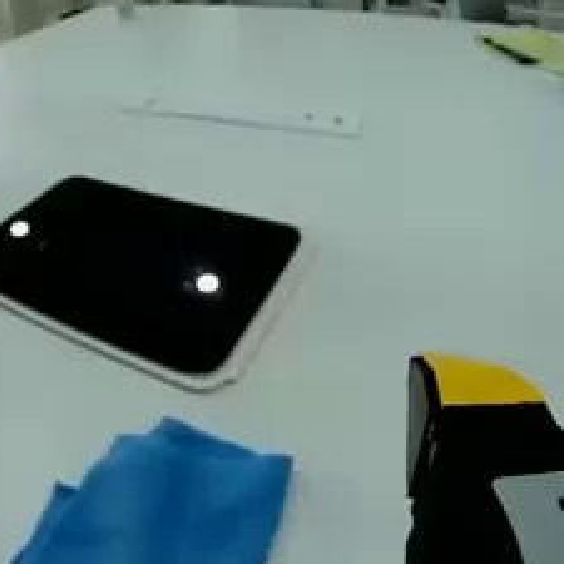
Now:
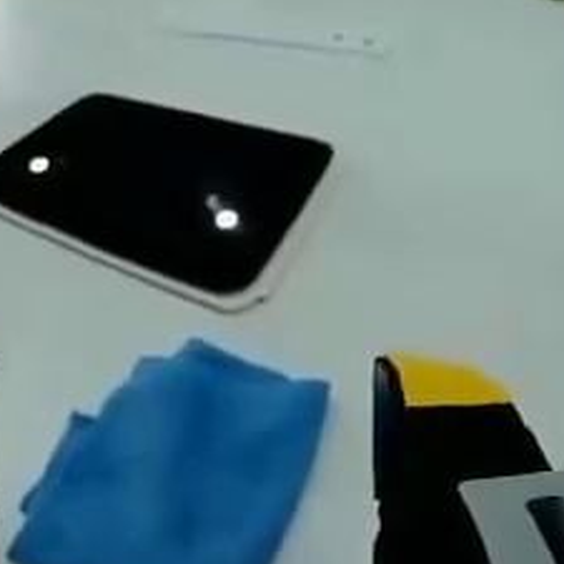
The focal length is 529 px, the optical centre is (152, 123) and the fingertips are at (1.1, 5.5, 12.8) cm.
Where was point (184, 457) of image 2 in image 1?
[159, 524]
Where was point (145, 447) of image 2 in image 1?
[124, 515]
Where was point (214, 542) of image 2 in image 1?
out of view
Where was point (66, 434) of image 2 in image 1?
[50, 503]
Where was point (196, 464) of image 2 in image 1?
[170, 531]
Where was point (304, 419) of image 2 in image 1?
[269, 492]
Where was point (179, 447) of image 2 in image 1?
[154, 515]
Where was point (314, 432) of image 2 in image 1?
[278, 503]
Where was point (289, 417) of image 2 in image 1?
[255, 489]
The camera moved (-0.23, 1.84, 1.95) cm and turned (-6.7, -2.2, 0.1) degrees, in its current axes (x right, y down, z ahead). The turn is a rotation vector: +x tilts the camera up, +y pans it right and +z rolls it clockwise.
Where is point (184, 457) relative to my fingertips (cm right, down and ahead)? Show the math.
Same point in image 1: (159, 524)
Lens distortion: too large to triangulate
Estimated depth ≈ 17.2 cm
Right of the camera ≈ 1.2 cm
Down from the camera ≈ 12.7 cm
From the fingertips = (right, down, depth) - fingertips = (1.2, 12.7, 17.2) - (1.1, 5.5, 12.8) = (0.1, 7.2, 4.4) cm
Between the fingers? no
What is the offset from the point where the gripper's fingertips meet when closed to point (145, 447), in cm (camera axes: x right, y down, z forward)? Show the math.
Same point in image 1: (124, 515)
Lens distortion: too large to triangulate
Estimated depth ≈ 17.5 cm
Right of the camera ≈ -0.3 cm
Down from the camera ≈ 12.4 cm
From the fingertips = (right, down, depth) - fingertips = (-0.3, 12.4, 17.5) - (1.1, 5.5, 12.8) = (-1.4, 6.9, 4.7) cm
Between the fingers? no
